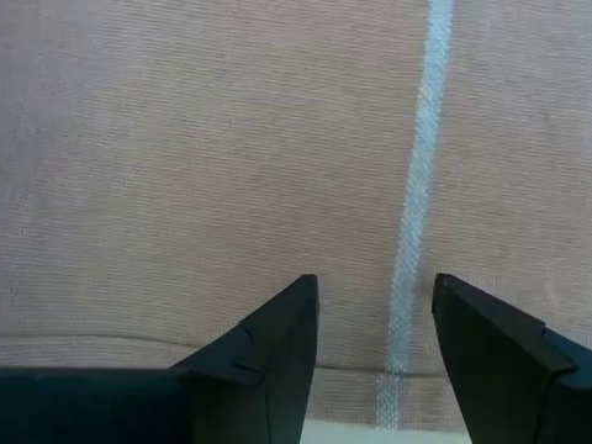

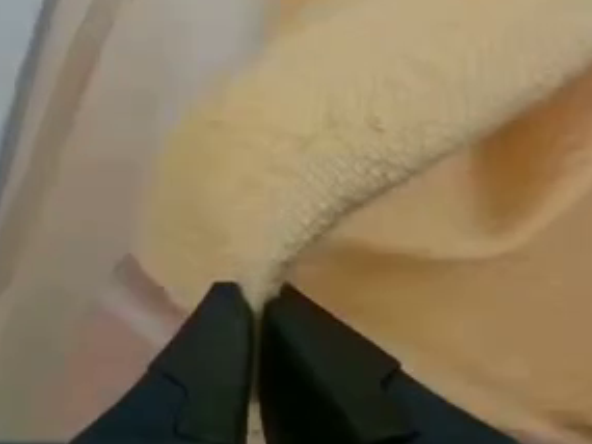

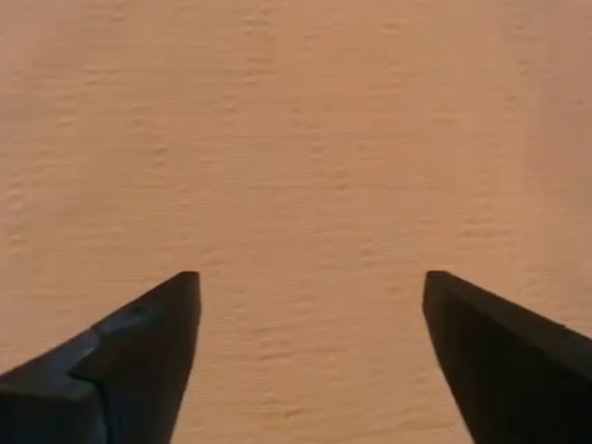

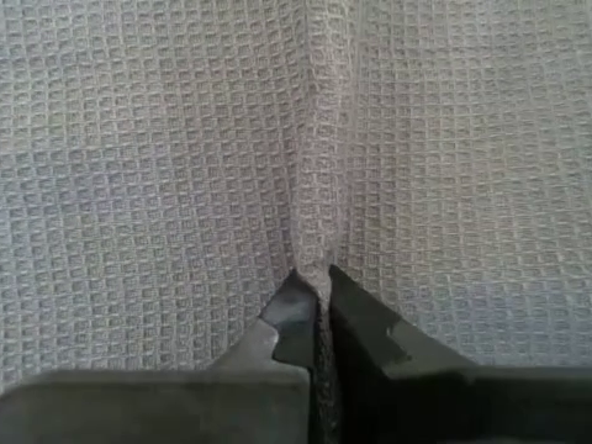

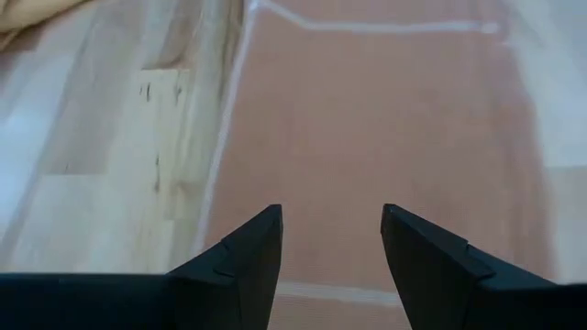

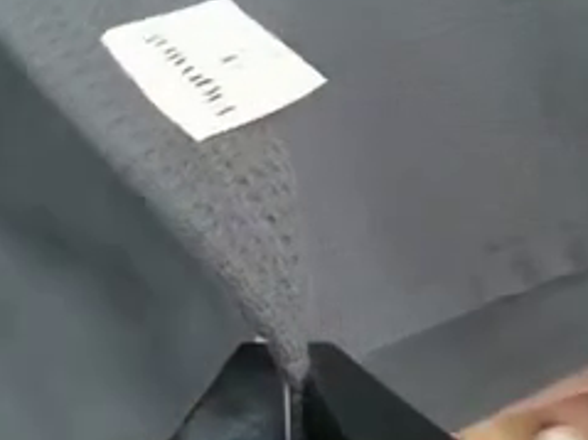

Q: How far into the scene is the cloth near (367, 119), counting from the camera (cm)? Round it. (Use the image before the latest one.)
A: 20 cm
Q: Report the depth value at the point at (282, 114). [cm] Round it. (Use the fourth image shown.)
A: 11 cm
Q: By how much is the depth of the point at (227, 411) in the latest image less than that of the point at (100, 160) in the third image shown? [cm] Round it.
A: 11 cm
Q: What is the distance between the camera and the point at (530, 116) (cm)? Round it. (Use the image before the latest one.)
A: 19 cm
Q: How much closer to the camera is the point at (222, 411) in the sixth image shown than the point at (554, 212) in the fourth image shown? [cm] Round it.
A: 4 cm
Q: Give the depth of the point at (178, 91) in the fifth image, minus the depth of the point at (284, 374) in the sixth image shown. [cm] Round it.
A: 12 cm
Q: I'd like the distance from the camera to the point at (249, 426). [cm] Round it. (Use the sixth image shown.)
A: 8 cm
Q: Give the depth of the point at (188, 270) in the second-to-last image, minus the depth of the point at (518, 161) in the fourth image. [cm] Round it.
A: -6 cm
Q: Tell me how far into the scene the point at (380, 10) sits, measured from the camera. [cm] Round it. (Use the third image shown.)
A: 23 cm
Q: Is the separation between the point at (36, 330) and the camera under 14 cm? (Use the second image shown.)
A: no
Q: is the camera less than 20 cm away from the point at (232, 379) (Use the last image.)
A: yes
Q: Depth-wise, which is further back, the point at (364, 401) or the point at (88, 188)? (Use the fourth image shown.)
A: the point at (88, 188)
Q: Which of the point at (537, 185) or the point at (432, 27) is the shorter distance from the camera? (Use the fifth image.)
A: the point at (537, 185)
